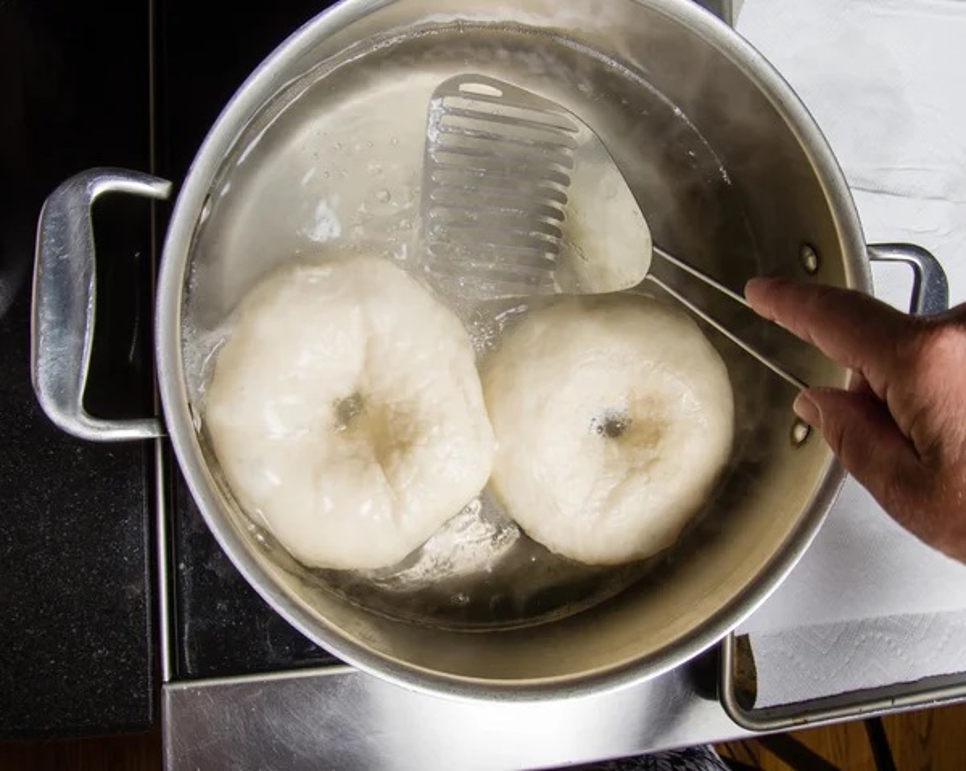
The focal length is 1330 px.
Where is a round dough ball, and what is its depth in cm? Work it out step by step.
Position in the image: (350, 412)
Endpoints: (311, 264), (388, 564)
Apparent size = √((388 − 311)² + (564 − 264)²) = 310 px
True size ≈ 11.3 cm
Depth = focal length × true size ÷ apparent size = 1330 × 11.3 ÷ 310 = 48.5 cm
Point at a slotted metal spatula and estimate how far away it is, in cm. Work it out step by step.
Position in the image: (533, 203)
Endpoints: (427, 126), (804, 387)
Apparent size = √((804 − 427)² + (387 − 126)²) = 459 px
True size ≈ 18.2 cm
Depth = focal length × true size ÷ apparent size = 1330 × 18.2 ÷ 459 = 52.7 cm
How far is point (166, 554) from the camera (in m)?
0.537
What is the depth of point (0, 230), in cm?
53.6
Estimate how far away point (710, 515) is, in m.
0.530
